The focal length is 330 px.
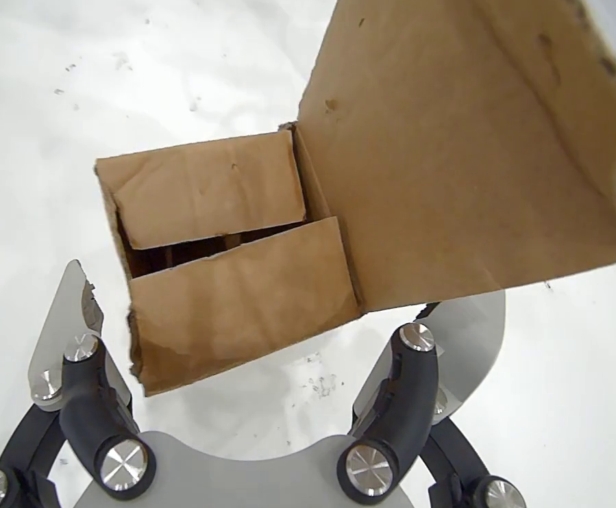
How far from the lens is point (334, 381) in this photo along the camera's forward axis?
19.4 centimetres

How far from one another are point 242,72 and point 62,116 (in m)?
0.12

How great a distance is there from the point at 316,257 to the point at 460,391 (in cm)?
6.1

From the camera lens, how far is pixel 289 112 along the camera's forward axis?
0.23 m

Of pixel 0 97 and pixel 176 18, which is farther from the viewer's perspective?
pixel 176 18

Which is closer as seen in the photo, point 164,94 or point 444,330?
point 444,330

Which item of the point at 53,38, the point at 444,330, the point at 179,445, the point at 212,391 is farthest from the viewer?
the point at 53,38

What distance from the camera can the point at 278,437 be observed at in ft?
0.59

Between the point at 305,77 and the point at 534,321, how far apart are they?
0.23 m

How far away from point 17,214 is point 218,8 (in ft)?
0.68

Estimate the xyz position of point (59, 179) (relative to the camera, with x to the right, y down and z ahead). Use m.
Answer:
(-0.155, -0.045, 0.182)

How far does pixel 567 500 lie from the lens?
0.21 meters

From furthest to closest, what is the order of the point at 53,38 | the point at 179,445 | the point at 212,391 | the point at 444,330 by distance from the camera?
the point at 53,38 > the point at 212,391 > the point at 444,330 > the point at 179,445

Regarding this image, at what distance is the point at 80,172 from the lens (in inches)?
7.31

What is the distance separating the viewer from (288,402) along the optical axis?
0.607 feet

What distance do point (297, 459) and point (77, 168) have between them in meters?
0.21

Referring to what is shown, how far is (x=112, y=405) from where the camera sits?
0.07 m

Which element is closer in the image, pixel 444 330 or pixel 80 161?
pixel 444 330

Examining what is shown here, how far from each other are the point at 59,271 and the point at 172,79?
0.483 ft

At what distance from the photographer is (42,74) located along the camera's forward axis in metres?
0.19

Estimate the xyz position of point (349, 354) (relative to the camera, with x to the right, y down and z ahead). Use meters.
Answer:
(0.020, 0.059, 0.199)

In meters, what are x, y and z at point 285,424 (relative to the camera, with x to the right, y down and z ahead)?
(-0.015, 0.094, 0.182)

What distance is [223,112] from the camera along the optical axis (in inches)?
8.57
